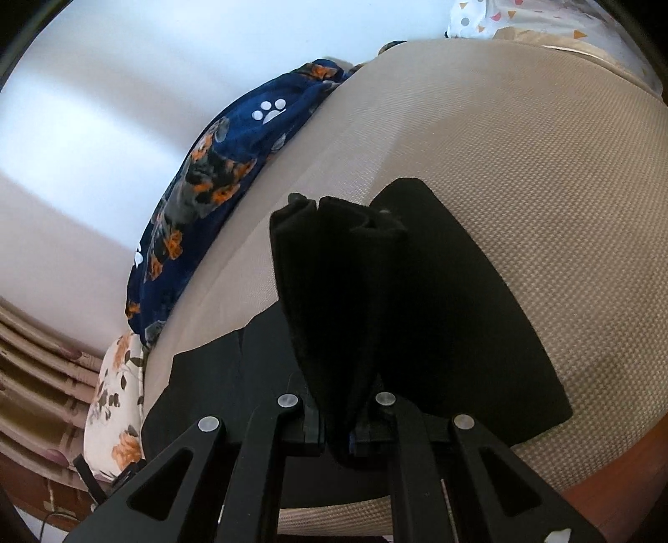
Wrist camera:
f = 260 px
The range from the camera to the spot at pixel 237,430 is 0.07 metres.
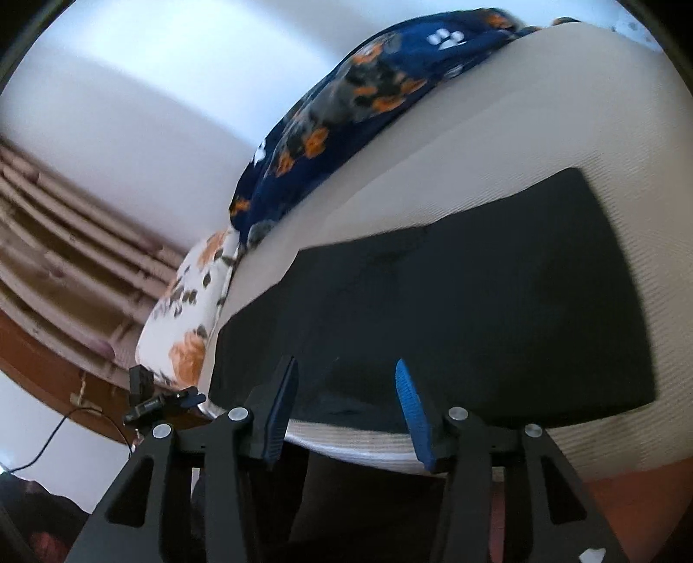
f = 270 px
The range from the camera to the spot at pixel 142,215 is 0.98 metres.
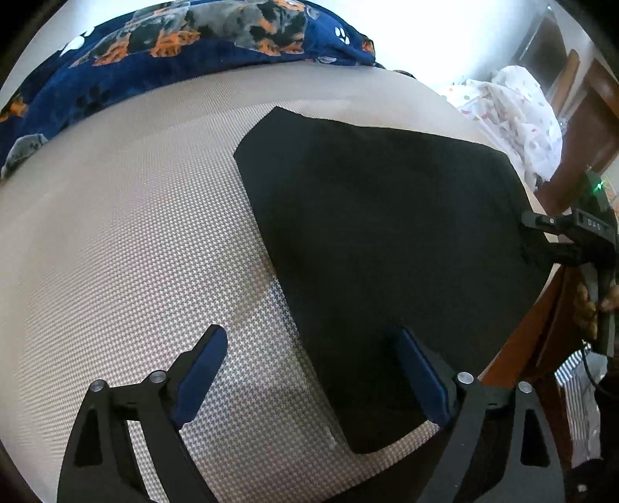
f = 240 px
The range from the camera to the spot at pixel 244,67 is 0.32 metres.
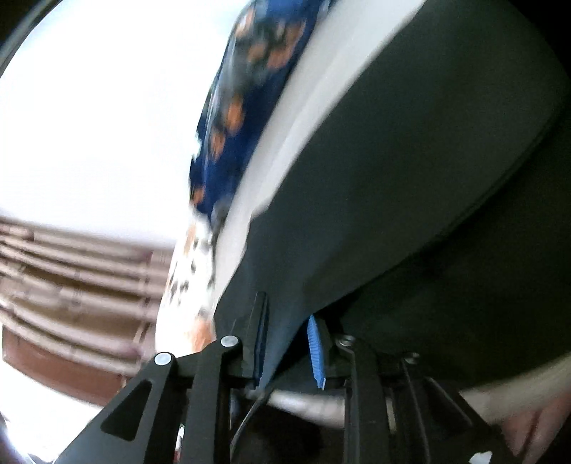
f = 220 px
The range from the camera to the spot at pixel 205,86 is 0.49 metres.
